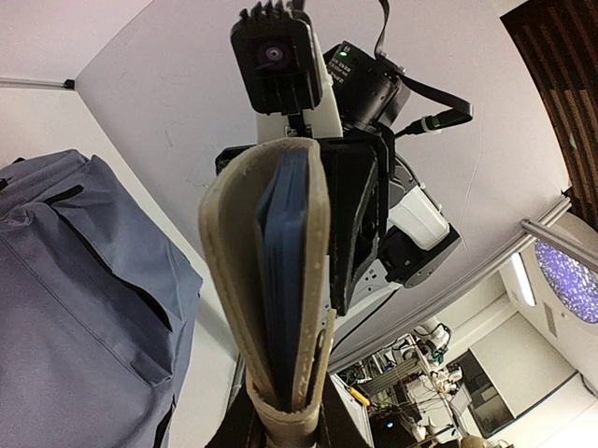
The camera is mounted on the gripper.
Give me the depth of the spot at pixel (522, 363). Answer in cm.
around 400.2 centimeters
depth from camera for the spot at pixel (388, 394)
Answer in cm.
around 313.8 centimeters
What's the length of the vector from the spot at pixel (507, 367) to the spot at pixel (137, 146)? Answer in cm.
around 602.9 centimeters
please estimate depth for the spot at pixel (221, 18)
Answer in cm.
around 60.9 centimeters
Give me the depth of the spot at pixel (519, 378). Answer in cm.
around 385.5 centimeters
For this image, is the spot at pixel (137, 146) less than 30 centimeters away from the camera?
no
